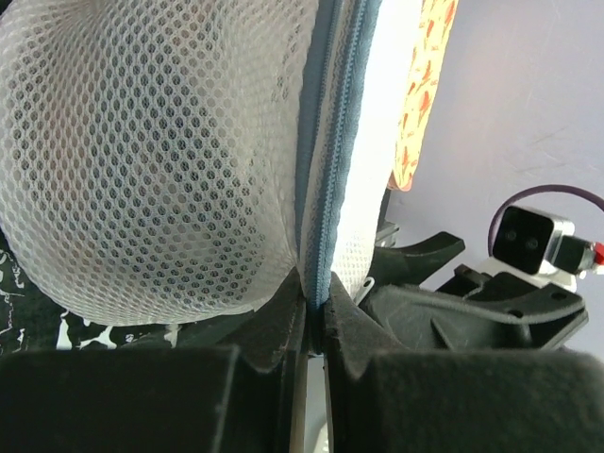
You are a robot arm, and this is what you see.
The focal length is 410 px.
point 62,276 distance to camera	171 millimetres
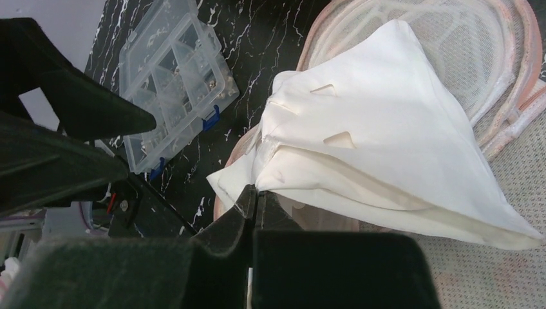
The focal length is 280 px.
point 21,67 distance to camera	207 millimetres
